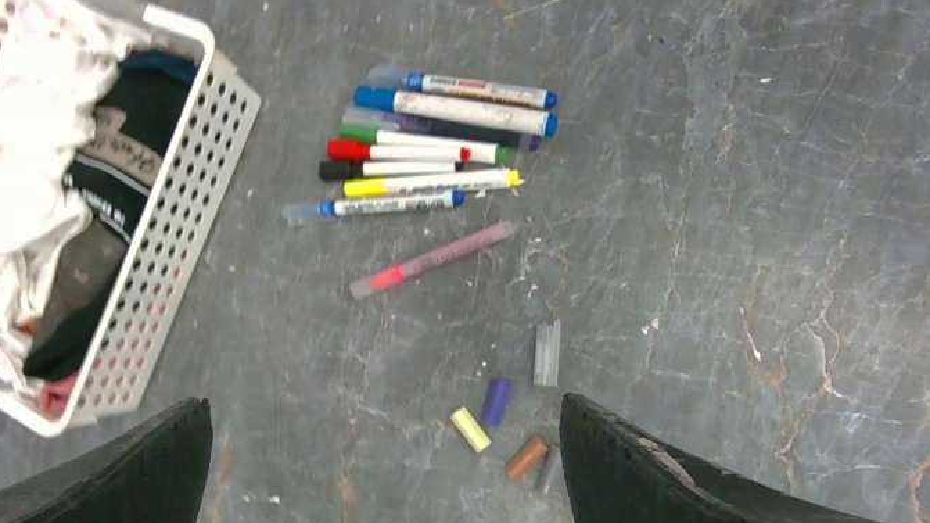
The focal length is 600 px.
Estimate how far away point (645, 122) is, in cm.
38.2
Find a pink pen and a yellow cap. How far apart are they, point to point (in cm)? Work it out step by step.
Pink pen: pixel (496, 232), depth ~ 40.1 cm
Yellow cap: pixel (465, 421), depth ~ 39.7 cm
Difference across the image ~ 12.7 cm
Depth difference = 40.1 - 39.7 = 0.4 cm
Total distance = sqrt(difference across the image**2 + depth difference**2) = sqrt(12.7**2 + 0.4**2) = 12.7 cm
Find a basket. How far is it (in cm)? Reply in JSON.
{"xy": [223, 101], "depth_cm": 41.9}
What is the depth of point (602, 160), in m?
0.389
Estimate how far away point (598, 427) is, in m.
0.120
